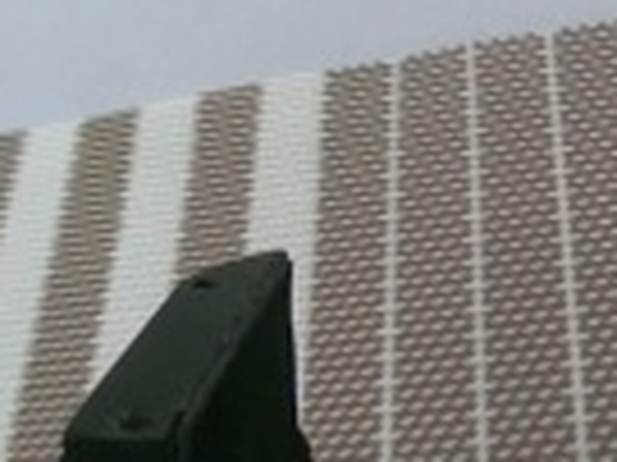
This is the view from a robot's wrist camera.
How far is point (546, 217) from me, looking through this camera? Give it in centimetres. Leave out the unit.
14.0
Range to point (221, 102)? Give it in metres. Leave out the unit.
0.176
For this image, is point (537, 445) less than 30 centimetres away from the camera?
Yep.
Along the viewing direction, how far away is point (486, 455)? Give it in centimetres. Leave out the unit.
12.5
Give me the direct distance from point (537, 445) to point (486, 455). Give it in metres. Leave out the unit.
0.007
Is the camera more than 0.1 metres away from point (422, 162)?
Yep.
